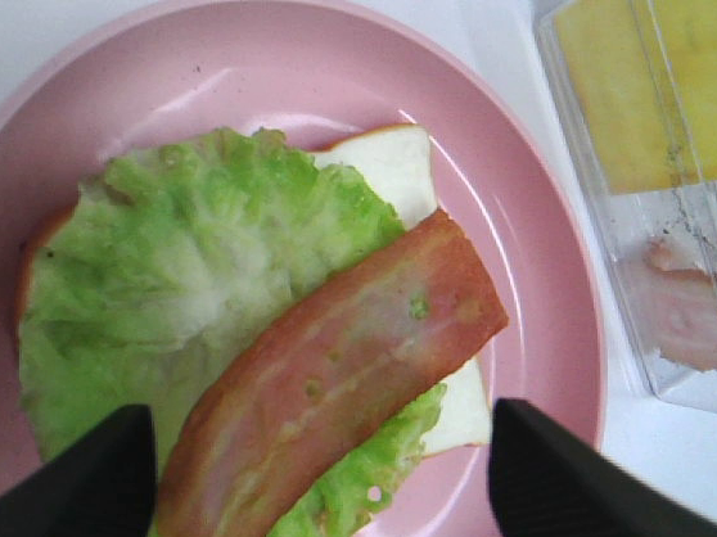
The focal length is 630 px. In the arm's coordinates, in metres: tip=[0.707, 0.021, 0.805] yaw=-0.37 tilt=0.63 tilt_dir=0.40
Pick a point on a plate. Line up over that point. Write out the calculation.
Plate: pixel (320, 71)
Where the gripper would land: (261, 423)
Gap right in the picture: about 0.034 m
Gap up in the picture: about 0.102 m
Picture right, in the arm's axes = (cos(yaw), sin(yaw)) = (cos(-0.37), sin(-0.37)) = (0.932, -0.362)
Picture up, in the arm's axes = (-sin(yaw), cos(yaw)) = (0.362, 0.932)
Move = gap right * picture right + gap up * picture up = 0.034 * (0.932, -0.362) + 0.102 * (0.362, 0.932) = (0.069, 0.083) m
Target = tip + move = (0.707, 0.021) + (0.069, 0.083) = (0.776, 0.104) m
Length of the move = sqrt(0.069^2 + 0.083^2) = 0.108 m
Lined up before moving (within 0.02 m)? 0.108 >= 0.02, so no
